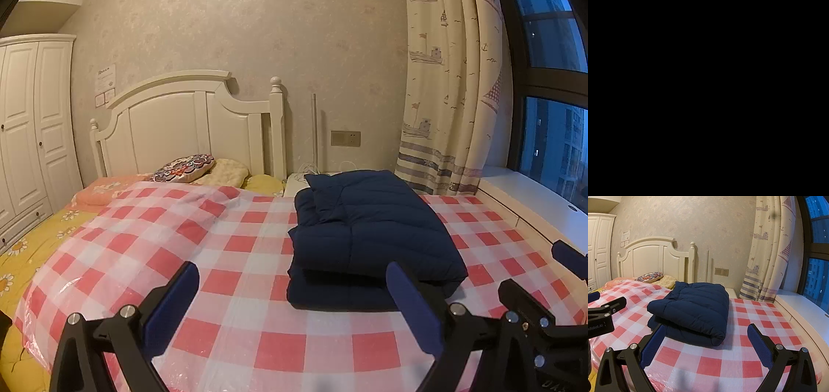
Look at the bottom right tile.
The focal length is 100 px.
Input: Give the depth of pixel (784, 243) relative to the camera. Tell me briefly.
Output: Roughly 442mm from the viewpoint.
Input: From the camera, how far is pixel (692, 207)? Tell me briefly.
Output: 987mm.
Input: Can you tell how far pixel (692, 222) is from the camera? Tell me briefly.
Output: The camera is 1072mm from pixel (692, 222).
